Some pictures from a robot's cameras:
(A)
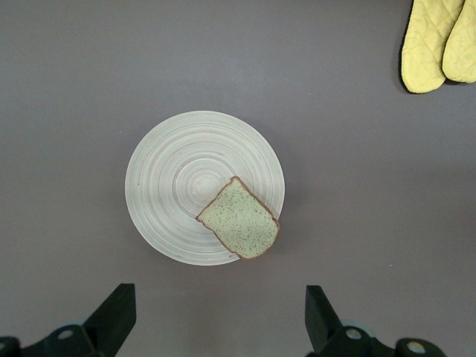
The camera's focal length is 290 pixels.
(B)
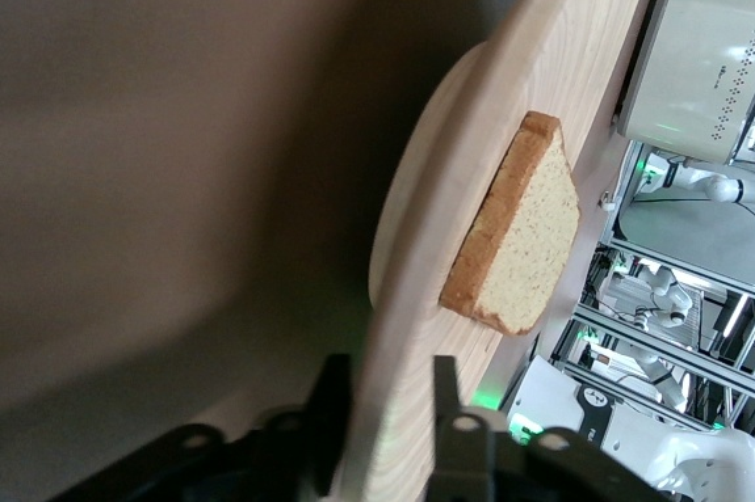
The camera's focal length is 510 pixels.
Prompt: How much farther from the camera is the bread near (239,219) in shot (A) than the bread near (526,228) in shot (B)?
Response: 0.401 m

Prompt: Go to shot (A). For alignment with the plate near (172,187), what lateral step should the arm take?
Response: Left: 0.124 m

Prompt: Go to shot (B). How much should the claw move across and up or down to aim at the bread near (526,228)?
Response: Right: 0.040 m, up: 0.053 m

